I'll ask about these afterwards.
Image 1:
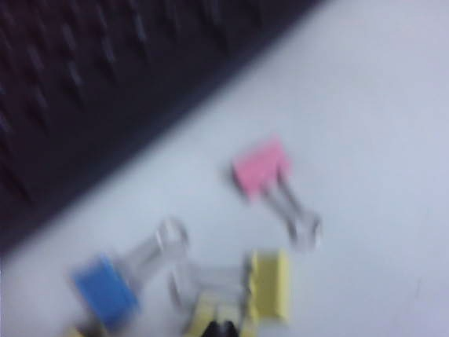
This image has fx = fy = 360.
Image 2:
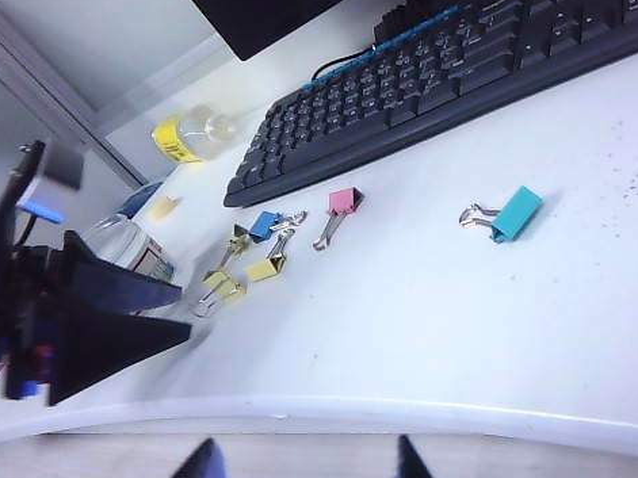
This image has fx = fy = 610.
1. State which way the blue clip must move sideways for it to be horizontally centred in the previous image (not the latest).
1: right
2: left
1
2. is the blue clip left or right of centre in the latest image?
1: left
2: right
2
